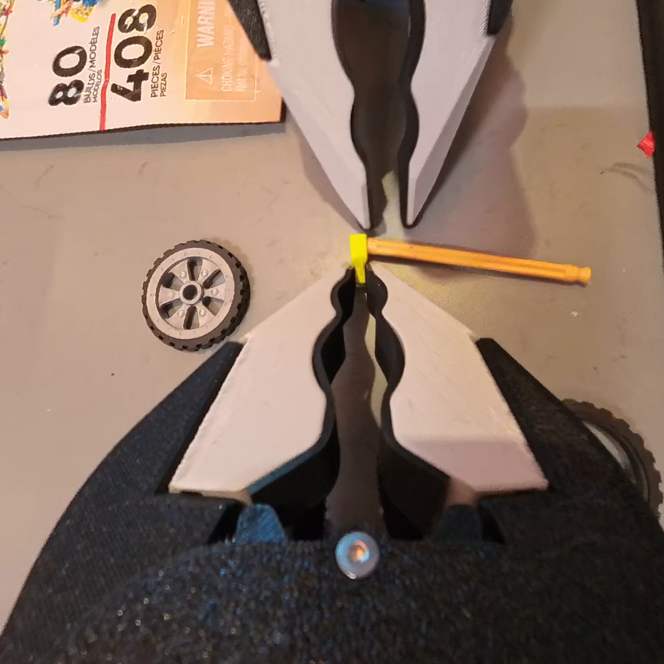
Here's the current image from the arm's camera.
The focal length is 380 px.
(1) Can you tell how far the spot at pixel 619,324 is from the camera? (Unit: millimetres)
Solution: 130 mm
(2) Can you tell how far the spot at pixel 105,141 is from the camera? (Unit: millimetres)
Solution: 193 mm
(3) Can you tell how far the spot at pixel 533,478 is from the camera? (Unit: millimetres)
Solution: 63 mm
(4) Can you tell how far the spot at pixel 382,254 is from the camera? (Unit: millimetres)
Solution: 148 mm
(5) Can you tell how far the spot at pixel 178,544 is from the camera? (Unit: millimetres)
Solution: 61 mm
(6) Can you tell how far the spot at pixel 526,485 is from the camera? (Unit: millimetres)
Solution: 63 mm
